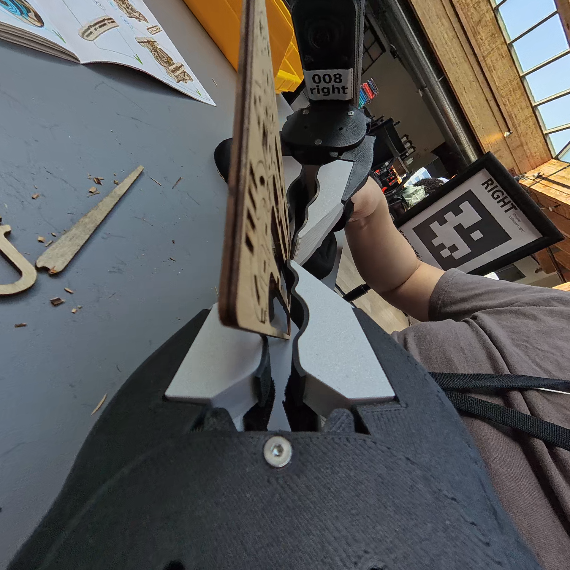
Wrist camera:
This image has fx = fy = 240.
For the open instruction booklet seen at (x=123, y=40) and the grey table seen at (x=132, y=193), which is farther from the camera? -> That would be the open instruction booklet.
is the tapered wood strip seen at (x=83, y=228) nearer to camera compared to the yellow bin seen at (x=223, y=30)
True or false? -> True.
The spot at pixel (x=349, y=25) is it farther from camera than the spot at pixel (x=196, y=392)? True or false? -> True.
